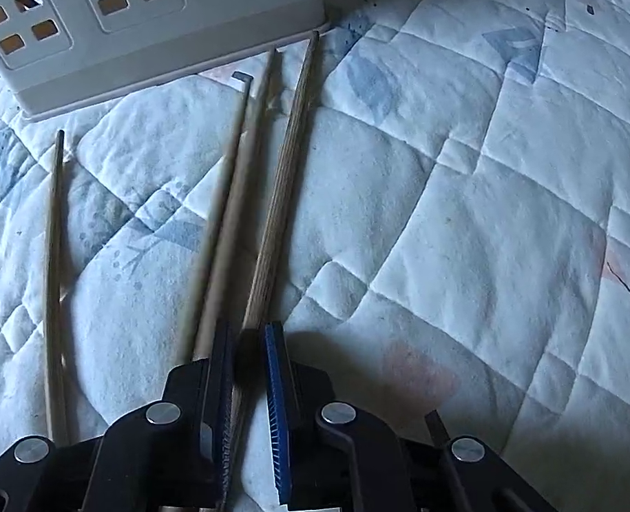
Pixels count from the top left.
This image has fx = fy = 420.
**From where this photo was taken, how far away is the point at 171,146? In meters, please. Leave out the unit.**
0.177

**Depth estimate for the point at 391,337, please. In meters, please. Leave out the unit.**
0.130

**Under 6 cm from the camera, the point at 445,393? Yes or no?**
no

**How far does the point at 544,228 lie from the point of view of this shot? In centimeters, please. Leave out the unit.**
14.4

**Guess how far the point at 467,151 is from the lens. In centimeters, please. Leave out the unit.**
16.4

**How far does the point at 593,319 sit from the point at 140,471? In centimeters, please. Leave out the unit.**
14.3

